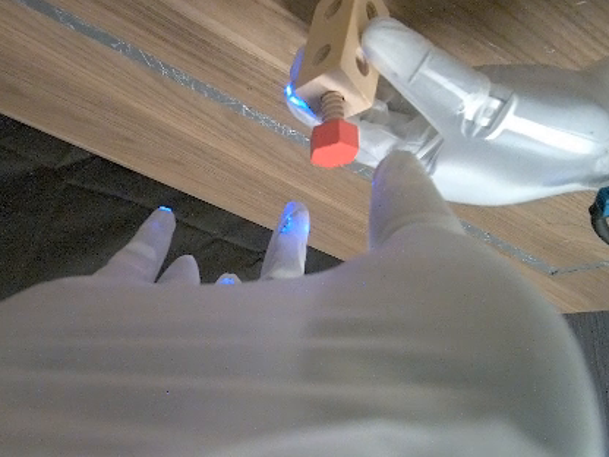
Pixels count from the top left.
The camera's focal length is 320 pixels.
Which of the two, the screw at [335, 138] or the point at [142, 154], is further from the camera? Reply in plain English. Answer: Between the point at [142, 154] and the screw at [335, 138], the one that lies farther from the camera is the point at [142, 154].
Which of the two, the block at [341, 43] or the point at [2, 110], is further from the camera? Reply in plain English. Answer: Between the point at [2, 110] and the block at [341, 43], the one that lies farther from the camera is the point at [2, 110].
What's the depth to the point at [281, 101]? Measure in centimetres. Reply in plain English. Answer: The depth of the point at [281, 101] is 38.6 centimetres.
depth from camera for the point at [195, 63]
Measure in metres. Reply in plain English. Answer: The depth of the point at [195, 63] is 0.351 metres.
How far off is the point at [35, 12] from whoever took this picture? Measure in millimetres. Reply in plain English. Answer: From the lens, the point at [35, 12] is about 313 millimetres away.
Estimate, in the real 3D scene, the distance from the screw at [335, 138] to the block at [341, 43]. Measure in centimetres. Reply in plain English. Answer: The estimated distance from the block at [341, 43] to the screw at [335, 138] is 4.1 centimetres.
